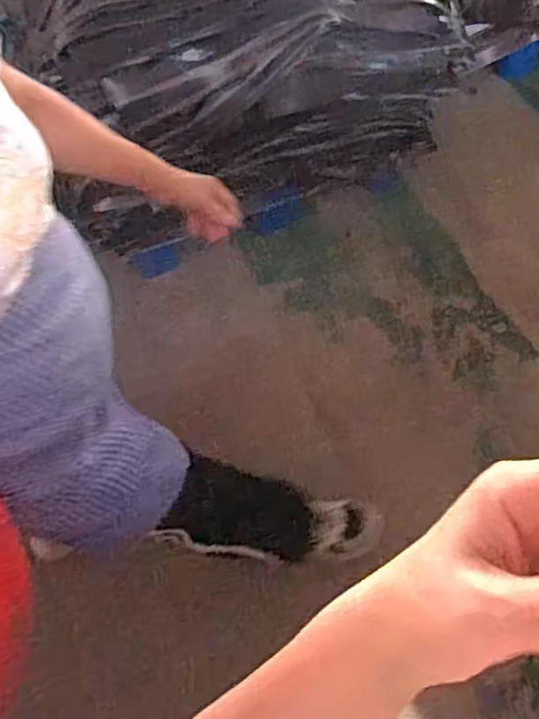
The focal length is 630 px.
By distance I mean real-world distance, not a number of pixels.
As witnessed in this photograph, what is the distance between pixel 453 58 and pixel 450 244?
51.8cm

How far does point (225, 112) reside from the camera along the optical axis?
1.416 meters

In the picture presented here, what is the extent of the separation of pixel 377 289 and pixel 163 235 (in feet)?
1.972

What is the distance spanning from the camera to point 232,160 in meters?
1.516

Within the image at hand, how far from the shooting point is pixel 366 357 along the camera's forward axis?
5.369 ft

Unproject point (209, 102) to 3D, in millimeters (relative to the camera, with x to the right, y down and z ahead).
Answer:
(-139, -587, 1385)

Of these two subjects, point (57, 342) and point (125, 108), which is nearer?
point (57, 342)

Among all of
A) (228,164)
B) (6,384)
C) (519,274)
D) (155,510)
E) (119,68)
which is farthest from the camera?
(519,274)

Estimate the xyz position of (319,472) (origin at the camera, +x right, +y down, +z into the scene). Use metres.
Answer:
(0.133, 0.269, 1.667)

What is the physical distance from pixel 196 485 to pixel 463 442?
2.468ft

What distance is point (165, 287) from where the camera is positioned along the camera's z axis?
1727 millimetres

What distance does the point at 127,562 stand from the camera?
34.70 inches

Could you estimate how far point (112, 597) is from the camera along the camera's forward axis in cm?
86.2

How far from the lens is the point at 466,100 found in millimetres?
1828

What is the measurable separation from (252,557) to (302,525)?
0.437 ft

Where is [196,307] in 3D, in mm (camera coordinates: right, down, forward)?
(-193, -149, 1736)

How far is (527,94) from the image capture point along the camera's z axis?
74.64 inches

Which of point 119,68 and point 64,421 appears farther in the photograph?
point 119,68

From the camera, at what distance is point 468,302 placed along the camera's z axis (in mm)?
1660

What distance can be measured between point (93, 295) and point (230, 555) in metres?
0.566

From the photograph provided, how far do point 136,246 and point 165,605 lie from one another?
3.007 ft

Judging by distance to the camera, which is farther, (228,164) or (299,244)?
(299,244)

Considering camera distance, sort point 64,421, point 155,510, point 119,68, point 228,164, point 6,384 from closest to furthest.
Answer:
point 6,384
point 64,421
point 155,510
point 119,68
point 228,164
